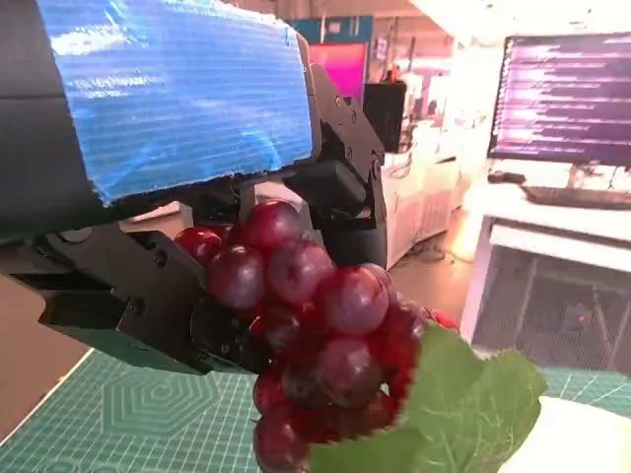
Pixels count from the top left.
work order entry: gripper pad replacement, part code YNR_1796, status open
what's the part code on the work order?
YNR_1796
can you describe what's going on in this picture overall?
a black gripper with blue tape on it is holding a bunch of dark red grapes with a green leaf attached. below is a green mat with white lines and part of something white. the background looks like a lab or workshop, with a monitor showing lines of text on the right.
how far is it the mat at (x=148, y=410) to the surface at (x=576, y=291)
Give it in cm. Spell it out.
one hundred fifty-five centimetres
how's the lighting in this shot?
it's bright, with the background washed out and overexposed in places.
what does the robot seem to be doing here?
it seems to be picking up or moving a bunch of grapes.
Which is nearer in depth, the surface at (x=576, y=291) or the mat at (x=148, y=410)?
the mat at (x=148, y=410)
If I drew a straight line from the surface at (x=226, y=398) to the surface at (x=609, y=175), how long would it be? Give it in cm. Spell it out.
one hundred forty-six centimetres
